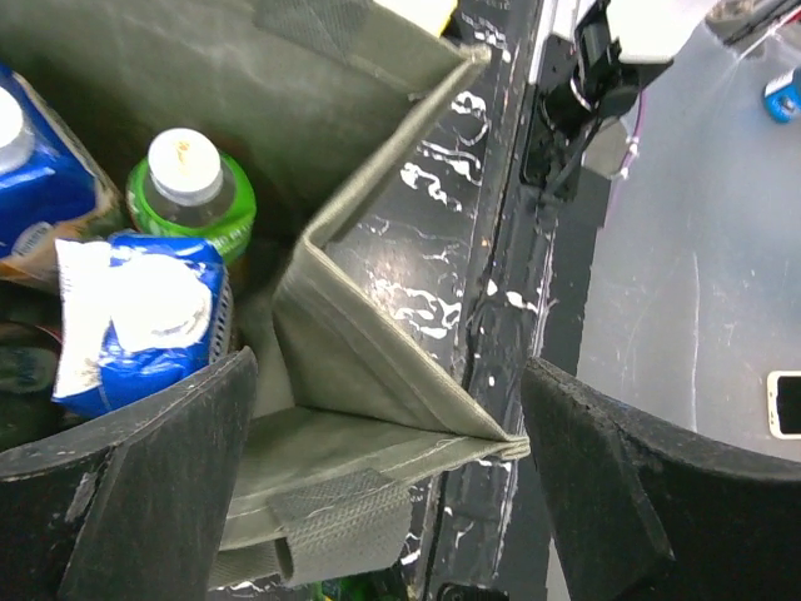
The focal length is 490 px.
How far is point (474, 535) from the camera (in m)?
0.457
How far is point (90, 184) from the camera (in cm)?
22.6
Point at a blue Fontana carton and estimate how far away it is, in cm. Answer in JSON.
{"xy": [145, 299], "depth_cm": 18.0}
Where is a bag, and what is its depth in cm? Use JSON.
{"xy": [318, 93], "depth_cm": 21.8}
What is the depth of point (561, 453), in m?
0.112
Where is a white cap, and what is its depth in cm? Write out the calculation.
Location: (184, 162)
Endpoints: (185, 129), (185, 204)
Span in the image = 204 - 129 = 75 px
Real span ≈ 3.3 cm
Depth = focal length * real span / span in the image = 490 * 3.3 / 75 = 21.6 cm
